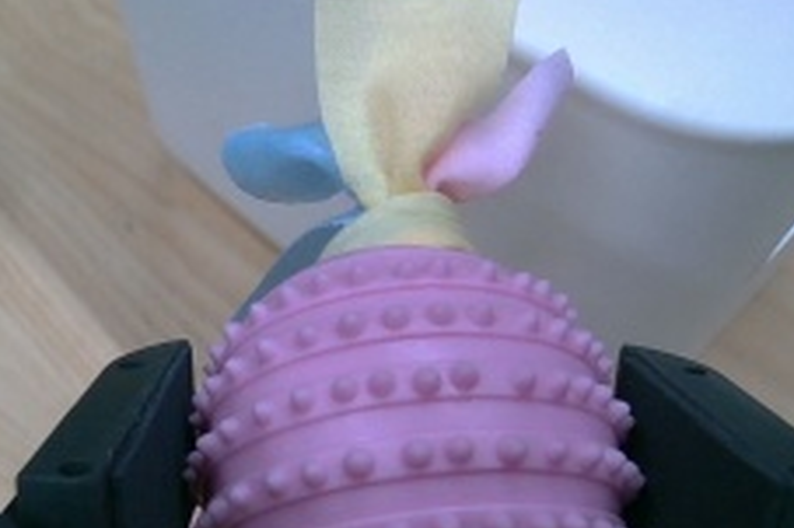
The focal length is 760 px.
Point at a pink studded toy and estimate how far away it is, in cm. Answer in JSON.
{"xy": [417, 480], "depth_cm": 7.5}
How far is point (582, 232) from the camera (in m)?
0.17
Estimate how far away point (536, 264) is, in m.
0.19
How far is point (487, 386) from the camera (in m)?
0.08
